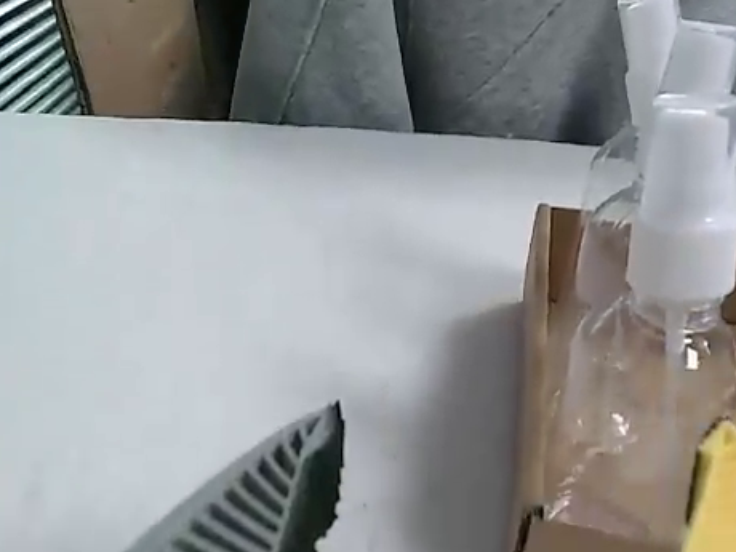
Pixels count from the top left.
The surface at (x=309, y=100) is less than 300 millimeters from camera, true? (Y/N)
N
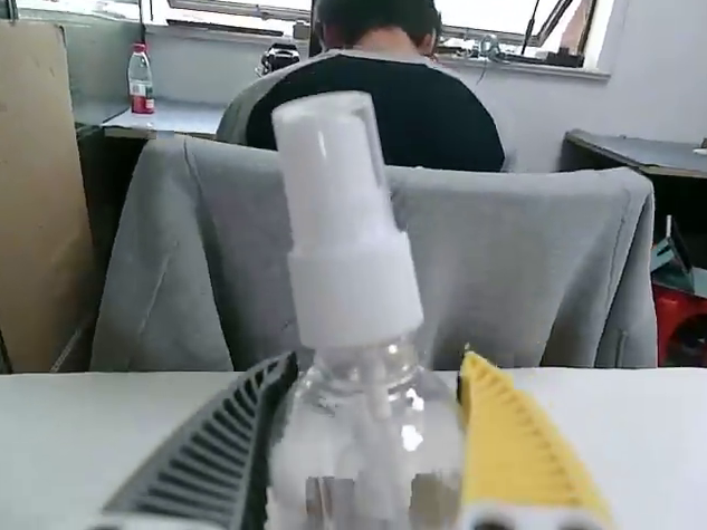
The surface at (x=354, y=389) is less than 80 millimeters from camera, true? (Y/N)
N
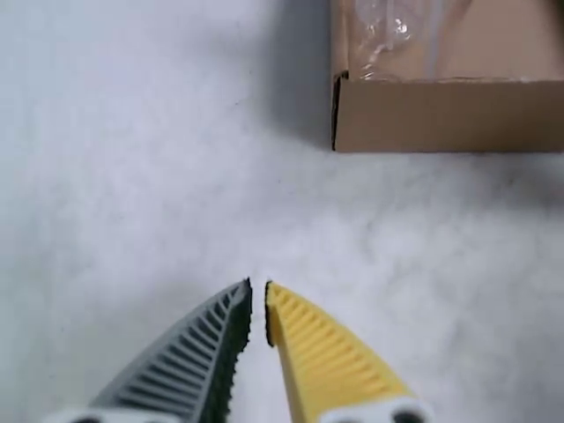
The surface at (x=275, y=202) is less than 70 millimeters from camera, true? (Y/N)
N
